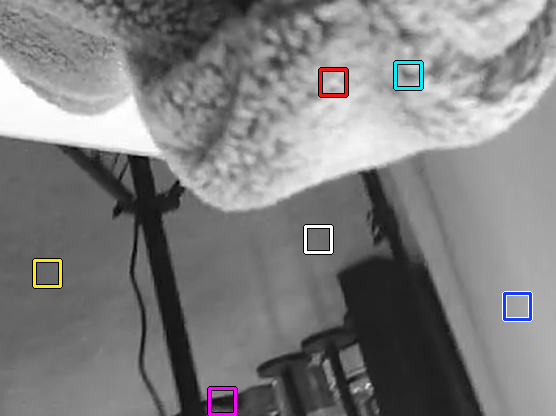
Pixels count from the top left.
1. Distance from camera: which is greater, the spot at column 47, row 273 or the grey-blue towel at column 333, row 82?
spot at column 47, row 273
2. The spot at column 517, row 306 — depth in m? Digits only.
0.83
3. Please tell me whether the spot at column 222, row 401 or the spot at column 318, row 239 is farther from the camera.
spot at column 222, row 401
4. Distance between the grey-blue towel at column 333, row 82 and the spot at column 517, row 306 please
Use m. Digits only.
0.80
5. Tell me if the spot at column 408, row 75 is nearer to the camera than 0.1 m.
Yes.
